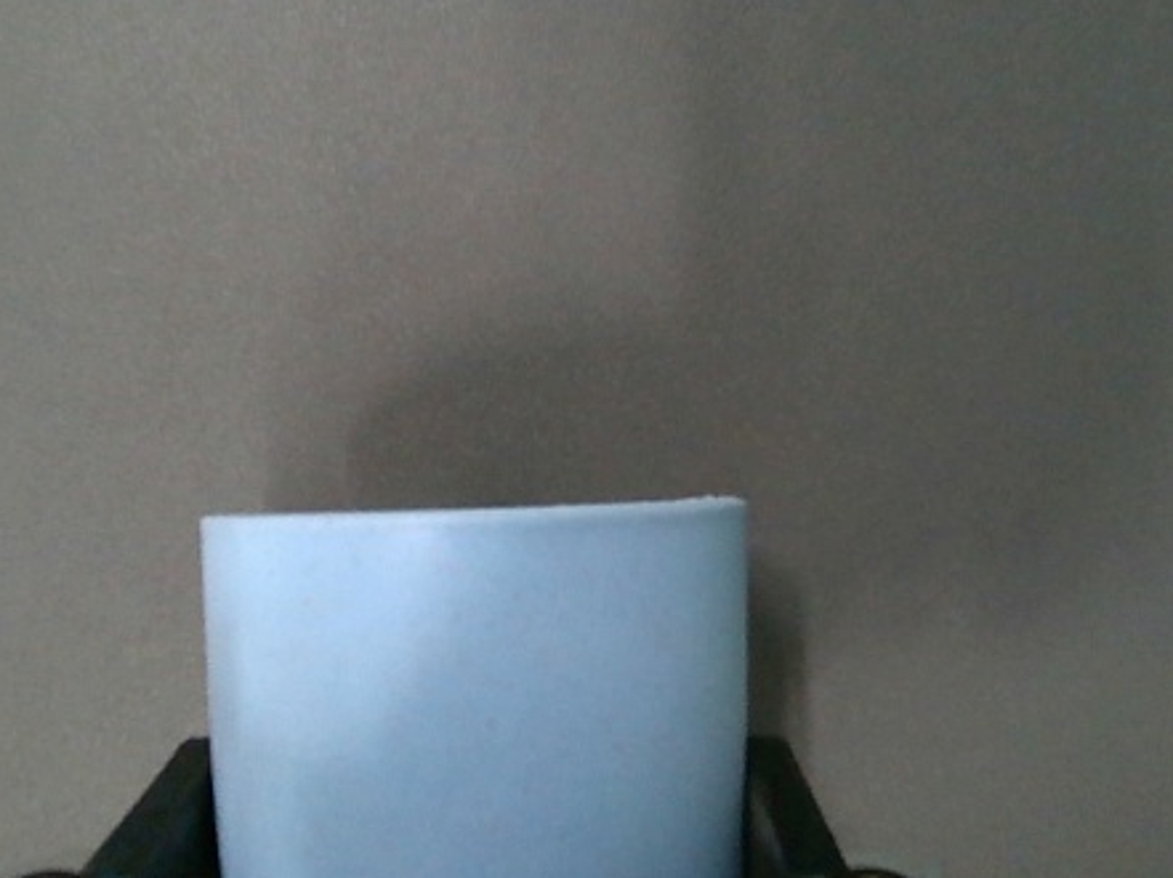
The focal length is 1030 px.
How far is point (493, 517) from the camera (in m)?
0.107
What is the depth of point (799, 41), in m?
0.185
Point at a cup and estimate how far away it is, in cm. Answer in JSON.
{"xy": [477, 709], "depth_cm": 10.7}
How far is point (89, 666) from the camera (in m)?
0.189
